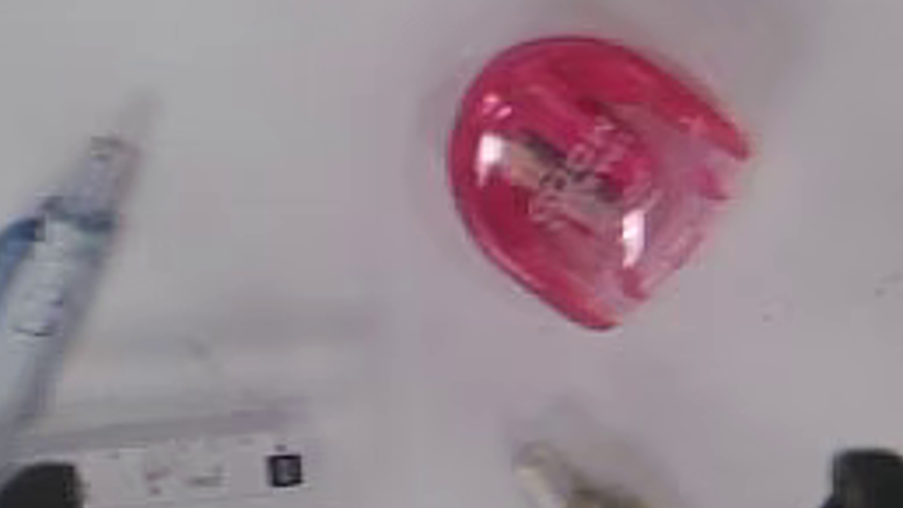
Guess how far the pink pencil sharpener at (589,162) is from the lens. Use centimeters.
24.4 cm

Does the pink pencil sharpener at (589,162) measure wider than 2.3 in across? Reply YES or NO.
NO

